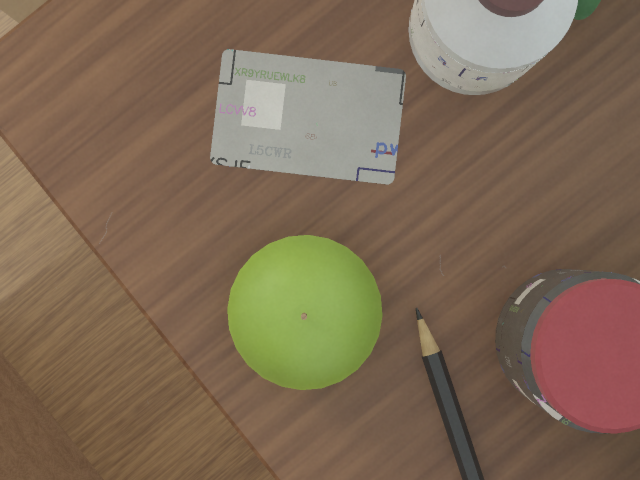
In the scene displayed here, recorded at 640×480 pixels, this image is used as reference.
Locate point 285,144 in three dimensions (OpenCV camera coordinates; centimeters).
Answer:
(-1.6, -4.4, 59.9)

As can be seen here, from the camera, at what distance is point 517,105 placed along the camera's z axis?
600 mm

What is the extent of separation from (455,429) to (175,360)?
0.910 m

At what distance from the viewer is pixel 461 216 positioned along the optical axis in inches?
23.61

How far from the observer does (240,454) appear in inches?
57.85

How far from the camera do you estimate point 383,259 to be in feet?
1.967

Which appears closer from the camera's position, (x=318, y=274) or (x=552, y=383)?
(x=552, y=383)

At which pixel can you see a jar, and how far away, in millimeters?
[575,347], 497 millimeters

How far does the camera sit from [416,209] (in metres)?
0.600

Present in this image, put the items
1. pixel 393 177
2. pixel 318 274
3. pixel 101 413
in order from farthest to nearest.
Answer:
1. pixel 101 413
2. pixel 393 177
3. pixel 318 274

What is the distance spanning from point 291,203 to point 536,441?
6.24 inches

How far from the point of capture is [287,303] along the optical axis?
538 millimetres

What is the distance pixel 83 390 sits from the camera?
4.823ft

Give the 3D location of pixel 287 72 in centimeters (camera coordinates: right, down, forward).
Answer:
(-1.5, -7.8, 59.9)

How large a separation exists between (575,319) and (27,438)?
93.7 centimetres

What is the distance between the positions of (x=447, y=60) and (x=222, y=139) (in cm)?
12.1

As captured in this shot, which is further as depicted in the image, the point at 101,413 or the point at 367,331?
the point at 101,413

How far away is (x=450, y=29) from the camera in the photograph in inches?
19.90
